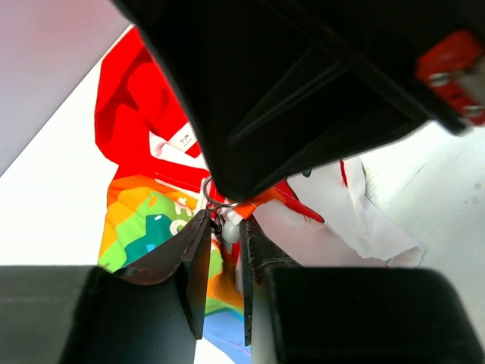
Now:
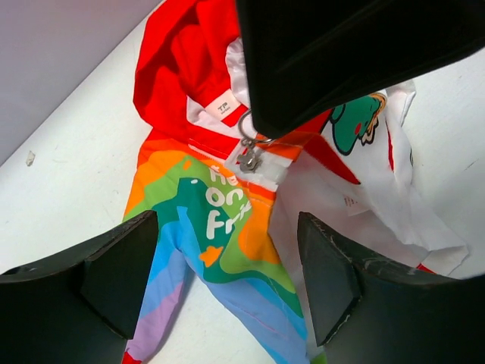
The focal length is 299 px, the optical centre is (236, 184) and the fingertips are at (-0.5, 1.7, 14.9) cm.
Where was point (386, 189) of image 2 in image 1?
[343, 203]
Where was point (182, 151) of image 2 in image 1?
[148, 187]
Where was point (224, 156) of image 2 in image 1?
[190, 187]
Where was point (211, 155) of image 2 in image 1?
[177, 187]
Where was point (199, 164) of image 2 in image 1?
[164, 200]
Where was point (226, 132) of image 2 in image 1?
[190, 163]
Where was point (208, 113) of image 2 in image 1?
[171, 145]
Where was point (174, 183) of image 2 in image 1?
[144, 220]
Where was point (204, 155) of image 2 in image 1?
[171, 188]
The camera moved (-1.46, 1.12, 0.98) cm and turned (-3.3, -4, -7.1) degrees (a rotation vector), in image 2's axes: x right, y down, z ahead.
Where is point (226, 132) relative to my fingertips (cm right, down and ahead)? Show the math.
Match in image 1: (190, 163)
Lens distortion: small
Without the rotation = (190, 163) rotated by (3.3, 4, 7.1) degrees = (215, 142)
Disparity in x = 215 - 226 = -11 px
Pixels from centre = 215 - 236 = -21 px
Depth = (focal length * move right - pixels from centre * move ahead) / disparity = (299 * (-1.46) - (-21) * 0.98) / (-11) = (-436.54 - (-20.58)) / (-11) = -415.96 / (-11) = 37.8 cm
Right of the camera = (x - centre x) * depth / focal length = (226 - 236) * 37.8 / 299 = -1.3 cm
Down from the camera = (y - centre y) * depth / focal length = (132 - 184) * 37.8 / 299 = -6.6 cm
Offset = (right, down, depth) - fingertips = (-1.3, -6.6, 37.8) - (-0.5, 1.7, 14.9) = (-0.8, -8.3, 22.9) cm
Would closing now pinch that exact spot? no
